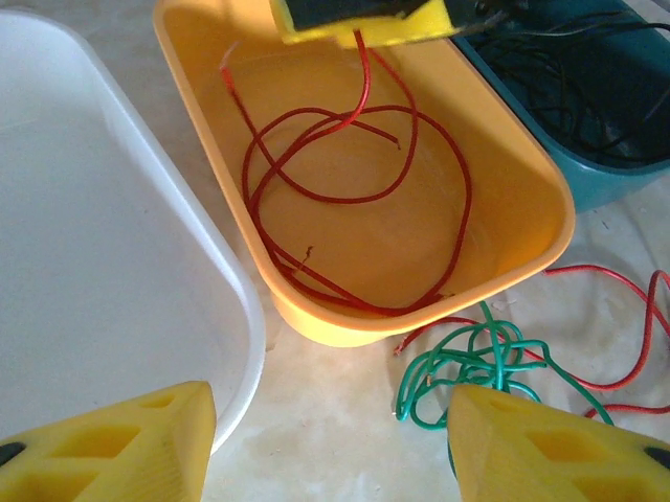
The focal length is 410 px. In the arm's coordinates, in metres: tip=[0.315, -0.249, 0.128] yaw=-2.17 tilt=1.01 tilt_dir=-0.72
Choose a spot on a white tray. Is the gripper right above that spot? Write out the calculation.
White tray: pixel (85, 263)
Spot straight below the gripper: (285, 452)
Gap right in the image ≈ -0.111 m
Gap up in the image ≈ 0.086 m
Image right, in the arm's axes = (cos(yaw), sin(yaw)) = (cos(-2.17), sin(-2.17)) = (-0.564, -0.826)
Image up, in the arm's axes = (-sin(yaw), cos(yaw)) = (0.826, -0.564)
Move = gap right × image right + gap up × image up = -0.111 × (-0.564, -0.826) + 0.086 × (0.826, -0.564) = (0.134, 0.043) m
Target = tip + move = (0.315, -0.249) + (0.134, 0.043) = (0.449, -0.206) m
Distance to move = √(0.134² + 0.043²) = 0.141 m
Lined up (within 0.02 m)? 0.141 ≥ 0.02, so no
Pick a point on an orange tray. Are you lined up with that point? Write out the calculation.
Orange tray: pixel (419, 319)
Spot straight below the gripper: (285, 452)
Gap right in the image ≈ 0.042 m
Gap up in the image ≈ 0.041 m
Image right, in the arm's axes = (cos(yaw), sin(yaw)) = (cos(-2.17), sin(-2.17)) = (-0.564, -0.826)
Image up, in the arm's axes = (-sin(yaw), cos(yaw)) = (0.826, -0.564)
Move = gap right × image right + gap up × image up = 0.042 × (-0.564, -0.826) + 0.041 × (0.826, -0.564) = (0.010, -0.058) m
Target = tip + move = (0.315, -0.249) + (0.010, -0.058) = (0.325, -0.307) m
Distance to move = √(0.010² + (-0.058)²) = 0.059 m
Lined up (within 0.02 m)? 0.059 ≥ 0.02, so no
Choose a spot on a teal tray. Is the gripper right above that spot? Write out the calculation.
Teal tray: pixel (618, 183)
Spot straight below the gripper: (285, 452)
Gap right in the image ≈ 0.168 m
Gap up in the image ≈ 0.130 m
Image right, in the arm's axes = (cos(yaw), sin(yaw)) = (cos(-2.17), sin(-2.17)) = (-0.564, -0.826)
Image up, in the arm's axes = (-sin(yaw), cos(yaw)) = (0.826, -0.564)
Move = gap right × image right + gap up × image up = 0.168 × (-0.564, -0.826) + 0.130 × (0.826, -0.564) = (0.013, -0.212) m
Target = tip + move = (0.315, -0.249) + (0.013, -0.212) = (0.328, -0.461) m
Distance to move = √(0.013² + (-0.212)²) = 0.212 m
Lined up (within 0.02 m)? 0.212 ≥ 0.02, so no
